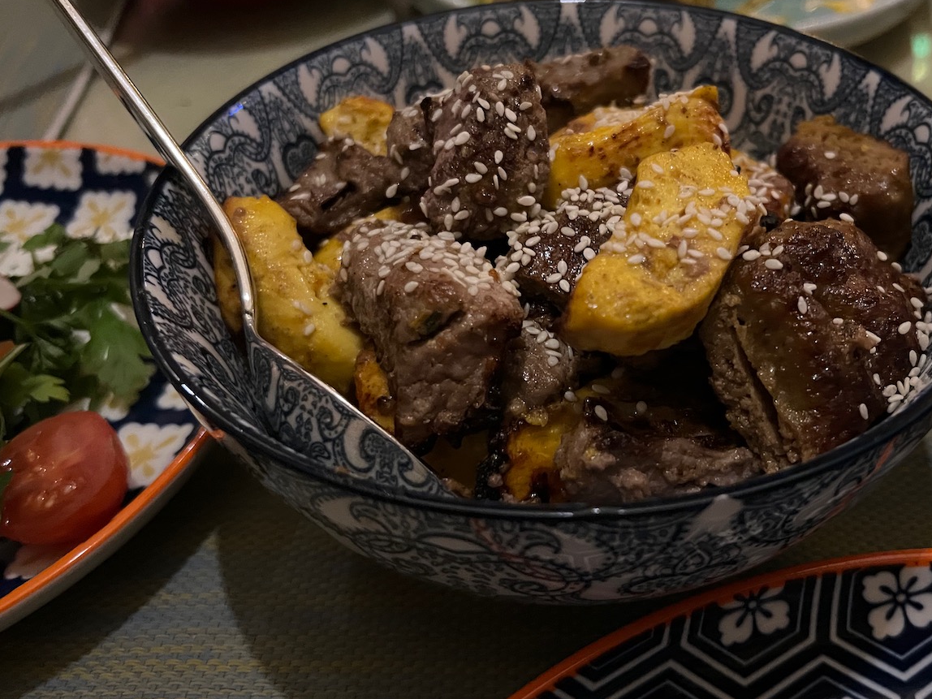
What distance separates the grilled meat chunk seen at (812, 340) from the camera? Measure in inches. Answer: That's 7.6 inches.
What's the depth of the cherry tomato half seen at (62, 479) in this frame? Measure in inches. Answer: Its depth is about 8.6 inches.
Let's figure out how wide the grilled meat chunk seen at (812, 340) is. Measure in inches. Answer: Roughly 1.4 inches.
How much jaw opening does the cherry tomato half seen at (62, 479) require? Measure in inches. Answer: About 1.1 inches across.
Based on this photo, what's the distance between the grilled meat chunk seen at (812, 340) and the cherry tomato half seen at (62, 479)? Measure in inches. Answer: approx 5.5 inches
